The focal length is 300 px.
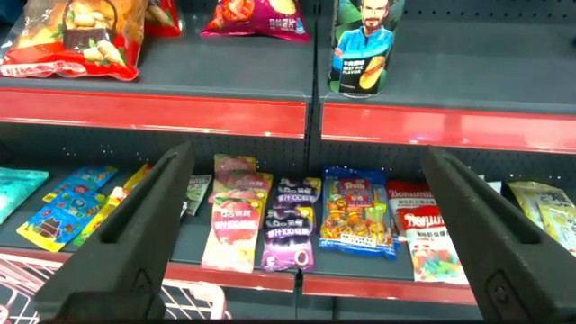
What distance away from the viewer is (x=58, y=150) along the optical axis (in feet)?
2.57

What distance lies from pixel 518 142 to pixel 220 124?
1.055 ft

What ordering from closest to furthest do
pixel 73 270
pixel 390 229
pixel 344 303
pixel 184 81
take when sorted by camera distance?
1. pixel 73 270
2. pixel 184 81
3. pixel 390 229
4. pixel 344 303

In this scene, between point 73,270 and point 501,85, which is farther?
point 501,85

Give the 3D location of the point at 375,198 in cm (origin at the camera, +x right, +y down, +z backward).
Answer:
(20.6, 7.6, -70.5)

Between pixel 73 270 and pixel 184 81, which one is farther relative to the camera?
pixel 184 81

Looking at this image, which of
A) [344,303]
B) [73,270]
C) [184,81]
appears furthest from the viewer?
[344,303]

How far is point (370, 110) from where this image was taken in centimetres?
30.9

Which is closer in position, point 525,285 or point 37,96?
point 525,285

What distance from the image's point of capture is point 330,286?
603 mm

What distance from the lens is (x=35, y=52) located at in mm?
343

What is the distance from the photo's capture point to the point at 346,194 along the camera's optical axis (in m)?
0.71

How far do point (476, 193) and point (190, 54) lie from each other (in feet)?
1.31

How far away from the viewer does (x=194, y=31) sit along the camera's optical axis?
467 millimetres

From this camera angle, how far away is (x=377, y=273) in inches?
23.83

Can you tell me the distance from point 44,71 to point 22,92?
0.03 metres

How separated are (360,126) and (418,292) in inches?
17.97

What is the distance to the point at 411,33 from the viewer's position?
46.9 cm

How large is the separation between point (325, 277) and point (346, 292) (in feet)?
0.19

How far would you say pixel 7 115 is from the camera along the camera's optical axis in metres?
0.35

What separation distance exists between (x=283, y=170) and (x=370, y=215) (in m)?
0.26

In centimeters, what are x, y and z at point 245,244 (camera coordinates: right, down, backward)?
(-9.5, 16.6, -62.7)

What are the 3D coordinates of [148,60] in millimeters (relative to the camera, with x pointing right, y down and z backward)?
(-187, -141, -386)
